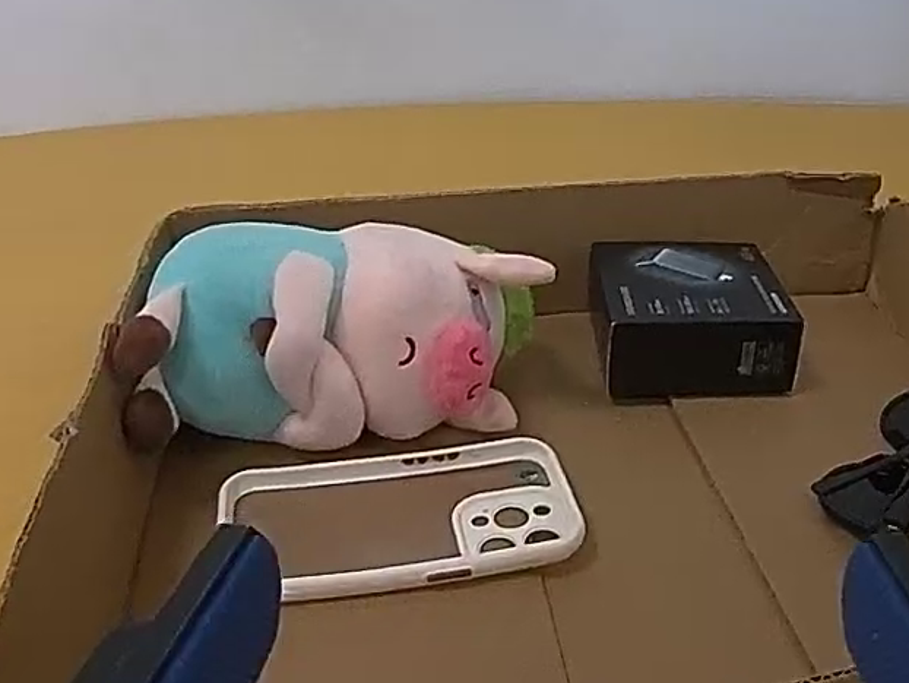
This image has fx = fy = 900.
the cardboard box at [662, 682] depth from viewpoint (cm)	30.4
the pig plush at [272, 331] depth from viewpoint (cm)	36.7
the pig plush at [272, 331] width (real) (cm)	9.7
